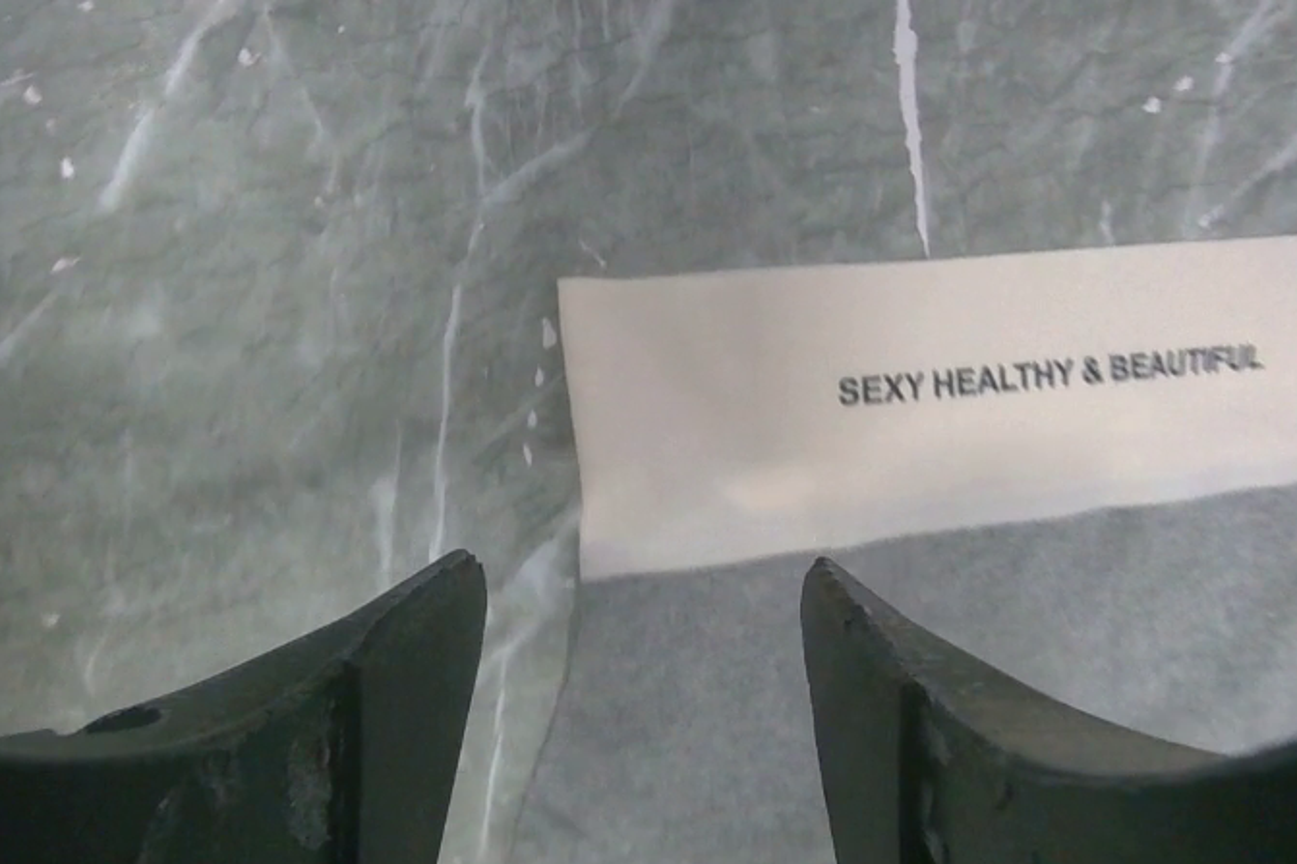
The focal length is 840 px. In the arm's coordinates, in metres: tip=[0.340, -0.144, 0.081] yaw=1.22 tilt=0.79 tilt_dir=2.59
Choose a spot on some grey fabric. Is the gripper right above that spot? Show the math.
Grey fabric: at (1238, 619)
Spot straight below the gripper: (600, 504)
Gap right in the picture ≈ 0.197 m
Gap up in the picture ≈ -0.041 m
Picture right, in the arm's axes = (cos(yaw), sin(yaw)) = (cos(1.22), sin(1.22)) = (0.344, 0.939)
Picture up, in the arm's axes = (-sin(yaw), cos(yaw)) = (-0.939, 0.344)
Move = gap right × picture right + gap up × picture up = 0.197 × (0.344, 0.939) + (-0.041) × (-0.939, 0.344) = (0.106, 0.171) m
Target = tip + move = (0.340, -0.144) + (0.106, 0.171) = (0.446, 0.027) m
Length of the move = √(0.106² + 0.171²) = 0.201 m
Lined up (within 0.02 m)? 0.201 ≥ 0.02, so no
